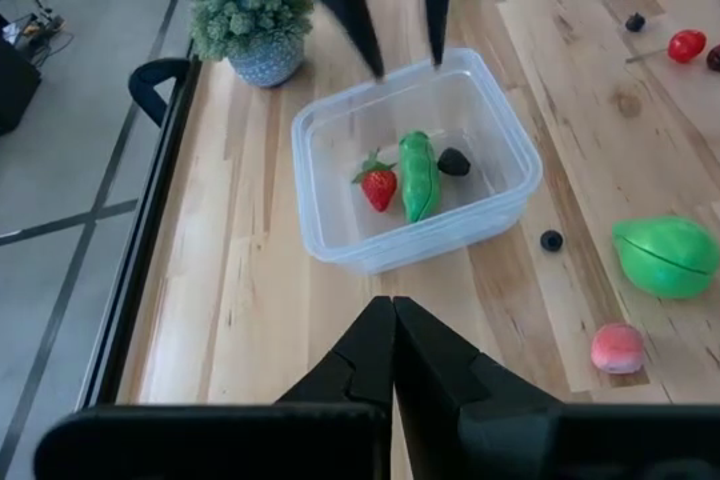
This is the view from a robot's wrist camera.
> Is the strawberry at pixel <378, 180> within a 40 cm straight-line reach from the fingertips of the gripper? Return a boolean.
true
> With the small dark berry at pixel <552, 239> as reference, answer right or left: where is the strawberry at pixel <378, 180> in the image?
left
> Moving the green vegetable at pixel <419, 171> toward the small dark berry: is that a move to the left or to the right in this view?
right
